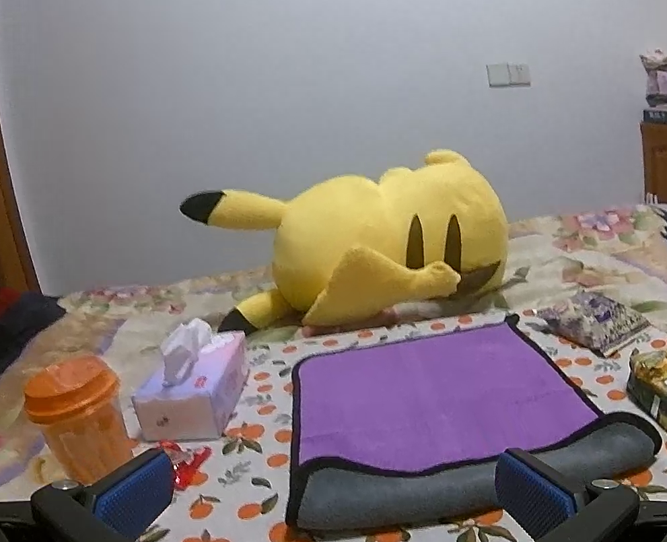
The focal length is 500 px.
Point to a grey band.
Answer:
[401, 491]

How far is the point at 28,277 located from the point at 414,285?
1.716m

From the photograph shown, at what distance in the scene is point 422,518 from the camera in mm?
328

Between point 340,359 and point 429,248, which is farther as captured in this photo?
point 429,248

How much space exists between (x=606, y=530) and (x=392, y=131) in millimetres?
1792

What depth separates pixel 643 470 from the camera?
0.326 m

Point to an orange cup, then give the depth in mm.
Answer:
(81, 417), 326 mm

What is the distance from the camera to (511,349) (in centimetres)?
57.0

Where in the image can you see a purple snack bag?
(596, 319)

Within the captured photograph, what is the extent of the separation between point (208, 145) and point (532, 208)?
4.082ft

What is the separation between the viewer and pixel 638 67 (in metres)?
1.679

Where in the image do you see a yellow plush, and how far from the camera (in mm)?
(388, 238), 757 mm

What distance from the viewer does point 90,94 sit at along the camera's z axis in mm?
1680

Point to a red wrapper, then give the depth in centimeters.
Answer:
(186, 464), 43.2 centimeters

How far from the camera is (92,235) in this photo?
6.003 ft

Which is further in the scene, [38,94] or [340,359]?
[38,94]

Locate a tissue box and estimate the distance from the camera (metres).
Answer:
(192,390), 0.471 metres

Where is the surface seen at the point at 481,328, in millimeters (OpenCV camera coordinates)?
(196, 74, 641)

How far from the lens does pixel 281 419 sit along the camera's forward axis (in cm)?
50.0

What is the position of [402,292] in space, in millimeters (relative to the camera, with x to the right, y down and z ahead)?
(98, 30, 710)

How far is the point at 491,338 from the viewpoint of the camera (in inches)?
23.81

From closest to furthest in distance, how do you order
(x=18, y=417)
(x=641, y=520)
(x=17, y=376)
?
(x=641, y=520)
(x=18, y=417)
(x=17, y=376)

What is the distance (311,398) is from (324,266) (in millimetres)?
253
